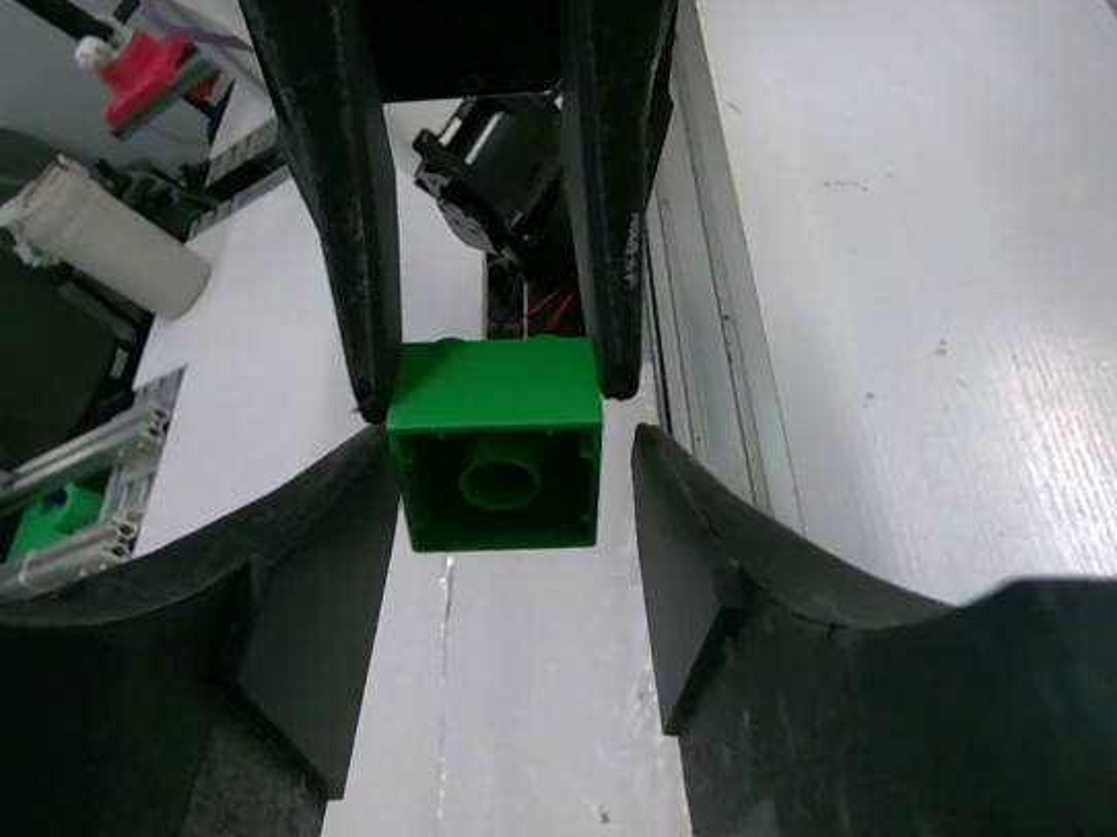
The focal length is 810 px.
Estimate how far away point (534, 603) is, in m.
0.441
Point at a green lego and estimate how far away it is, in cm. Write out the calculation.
Location: (491, 392)
Edges: (390, 447), (600, 440)
Size in pixels = √((600 − 390)² + (447 − 440)²) = 210 px
Physical size ≈ 3.4 cm
Depth = focal length × physical size / size in pixels = 810 × 3.4 / 210 = 13.1 cm
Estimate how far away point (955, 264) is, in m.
0.406
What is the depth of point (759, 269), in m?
0.476
